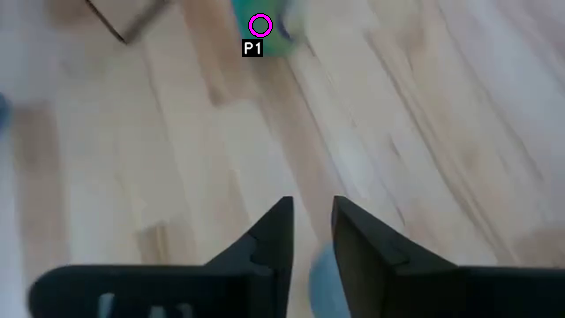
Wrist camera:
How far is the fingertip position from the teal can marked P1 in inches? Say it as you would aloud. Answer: Seven inches
